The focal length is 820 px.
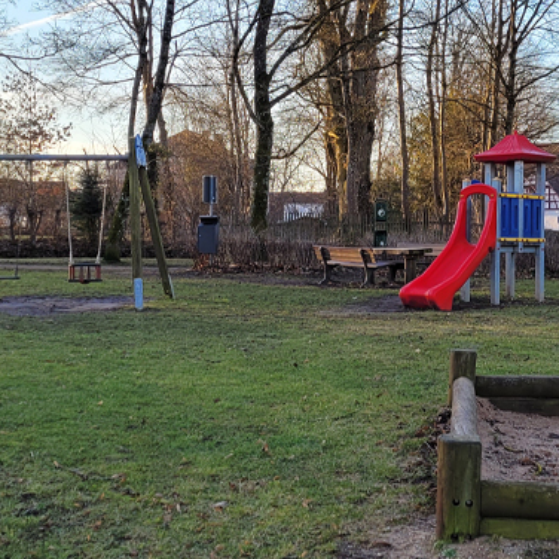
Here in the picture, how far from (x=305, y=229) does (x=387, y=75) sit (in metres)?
13.8

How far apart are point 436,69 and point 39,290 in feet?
63.6

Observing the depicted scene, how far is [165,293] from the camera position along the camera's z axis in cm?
1329

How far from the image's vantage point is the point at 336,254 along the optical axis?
16.2 m

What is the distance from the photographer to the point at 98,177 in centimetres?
2935

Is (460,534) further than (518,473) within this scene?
No

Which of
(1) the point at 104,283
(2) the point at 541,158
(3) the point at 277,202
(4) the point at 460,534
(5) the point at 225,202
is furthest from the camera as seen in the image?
(3) the point at 277,202

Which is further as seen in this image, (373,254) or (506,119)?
(506,119)

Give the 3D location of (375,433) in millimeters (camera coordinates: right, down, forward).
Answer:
(567, 906, 4895)

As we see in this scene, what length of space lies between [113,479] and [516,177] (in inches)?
422

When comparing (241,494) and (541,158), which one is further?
(541,158)

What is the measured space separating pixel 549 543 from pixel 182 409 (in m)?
2.90

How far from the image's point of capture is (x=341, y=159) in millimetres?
29074

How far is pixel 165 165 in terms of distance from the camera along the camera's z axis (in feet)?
101

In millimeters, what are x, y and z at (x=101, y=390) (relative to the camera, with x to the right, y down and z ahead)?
(-1307, 812, 6080)

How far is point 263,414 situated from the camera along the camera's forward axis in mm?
5389

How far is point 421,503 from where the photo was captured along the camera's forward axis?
12.2ft

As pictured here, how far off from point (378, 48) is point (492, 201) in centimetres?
1315

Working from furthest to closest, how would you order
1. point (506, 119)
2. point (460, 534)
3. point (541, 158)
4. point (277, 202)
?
1. point (277, 202)
2. point (506, 119)
3. point (541, 158)
4. point (460, 534)

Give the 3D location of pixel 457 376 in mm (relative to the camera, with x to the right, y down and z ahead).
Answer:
(1022, 558, 4751)

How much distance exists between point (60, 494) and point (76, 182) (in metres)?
27.3

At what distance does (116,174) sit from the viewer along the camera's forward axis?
1088 inches

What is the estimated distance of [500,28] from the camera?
76.2ft
